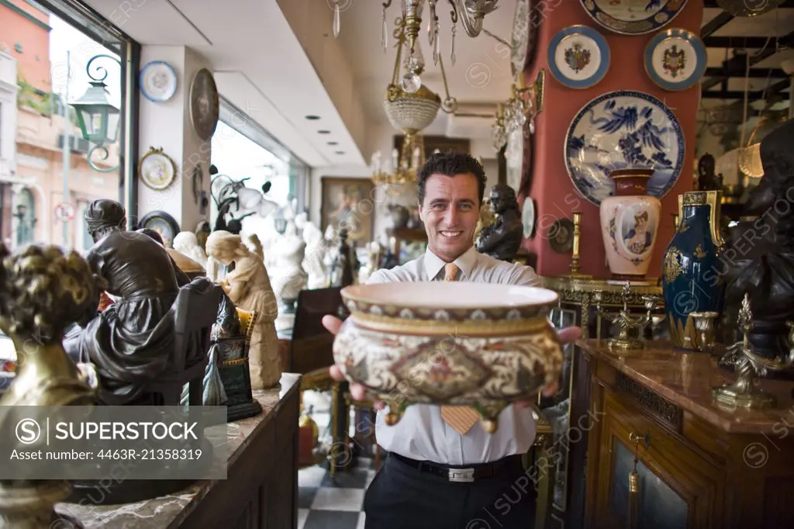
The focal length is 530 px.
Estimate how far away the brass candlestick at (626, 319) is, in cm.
235.9
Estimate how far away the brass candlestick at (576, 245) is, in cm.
307.4
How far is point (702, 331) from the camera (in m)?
2.13
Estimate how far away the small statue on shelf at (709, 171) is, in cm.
405.5
